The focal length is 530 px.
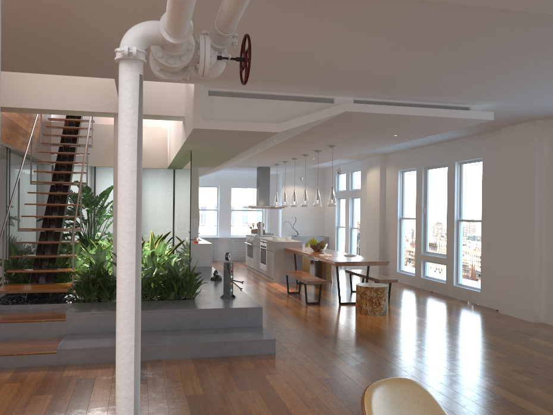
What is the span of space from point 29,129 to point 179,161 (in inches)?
91.6

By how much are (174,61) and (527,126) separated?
6152 mm

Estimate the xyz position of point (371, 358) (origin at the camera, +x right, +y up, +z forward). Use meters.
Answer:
(0.95, -1.50, 5.27)

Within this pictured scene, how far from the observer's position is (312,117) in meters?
5.56

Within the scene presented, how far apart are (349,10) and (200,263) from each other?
7.40m

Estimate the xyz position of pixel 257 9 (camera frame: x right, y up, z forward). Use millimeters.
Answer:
(-119, 1231, 3297)

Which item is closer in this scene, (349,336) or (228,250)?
(349,336)

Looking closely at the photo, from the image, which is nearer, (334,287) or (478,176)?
(478,176)

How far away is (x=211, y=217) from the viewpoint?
50.3ft

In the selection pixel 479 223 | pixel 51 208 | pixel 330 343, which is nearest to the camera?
pixel 330 343

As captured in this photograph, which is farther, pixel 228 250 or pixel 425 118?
pixel 228 250

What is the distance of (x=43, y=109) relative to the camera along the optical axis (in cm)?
597

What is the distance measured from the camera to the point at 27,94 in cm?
590

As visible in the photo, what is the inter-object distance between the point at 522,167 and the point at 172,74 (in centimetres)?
604

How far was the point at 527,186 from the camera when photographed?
7.29 m

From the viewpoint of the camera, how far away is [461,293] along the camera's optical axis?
8921 mm

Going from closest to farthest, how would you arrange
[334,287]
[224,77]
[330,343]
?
[224,77] < [330,343] < [334,287]

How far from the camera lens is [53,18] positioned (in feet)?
11.4

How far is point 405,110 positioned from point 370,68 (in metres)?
1.33

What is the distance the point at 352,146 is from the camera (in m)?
8.69

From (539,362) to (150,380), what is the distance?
12.2 ft

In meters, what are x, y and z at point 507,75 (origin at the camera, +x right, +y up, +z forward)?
(2.09, 1.19, 4.84)

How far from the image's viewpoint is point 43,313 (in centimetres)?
569
